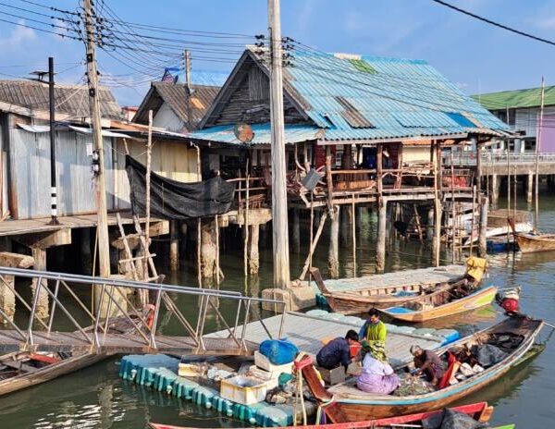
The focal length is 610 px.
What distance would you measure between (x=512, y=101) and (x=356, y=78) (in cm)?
3514

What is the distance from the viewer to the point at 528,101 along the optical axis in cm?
5409

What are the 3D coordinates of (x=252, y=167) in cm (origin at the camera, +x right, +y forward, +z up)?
(-93, 2316, 177)

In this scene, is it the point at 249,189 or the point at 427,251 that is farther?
the point at 427,251

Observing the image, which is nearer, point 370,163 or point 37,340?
point 37,340

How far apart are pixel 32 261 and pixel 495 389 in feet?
35.4

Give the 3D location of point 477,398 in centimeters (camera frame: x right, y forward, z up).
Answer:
(374, 1141, -343)

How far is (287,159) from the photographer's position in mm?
23875

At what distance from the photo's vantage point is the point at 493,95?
60094 mm

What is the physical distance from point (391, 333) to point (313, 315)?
2.19 meters

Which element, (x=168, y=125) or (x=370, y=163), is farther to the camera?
(x=168, y=125)

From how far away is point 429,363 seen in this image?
10.7m

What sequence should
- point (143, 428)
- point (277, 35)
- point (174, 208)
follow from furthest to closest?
point (174, 208) > point (277, 35) > point (143, 428)

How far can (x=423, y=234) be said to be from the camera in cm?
2953

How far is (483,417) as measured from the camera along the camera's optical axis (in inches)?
378

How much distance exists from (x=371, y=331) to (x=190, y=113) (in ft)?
72.3

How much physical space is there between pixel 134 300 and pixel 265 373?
833 centimetres

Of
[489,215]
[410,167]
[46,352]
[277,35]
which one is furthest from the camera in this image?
[489,215]

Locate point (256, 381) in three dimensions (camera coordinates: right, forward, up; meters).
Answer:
(-0.35, 10.33, -2.83)

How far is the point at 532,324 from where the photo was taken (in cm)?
1383

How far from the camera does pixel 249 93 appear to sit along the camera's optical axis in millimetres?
24531

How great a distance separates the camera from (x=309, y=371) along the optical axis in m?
8.90

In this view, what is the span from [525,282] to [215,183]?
37.5 ft
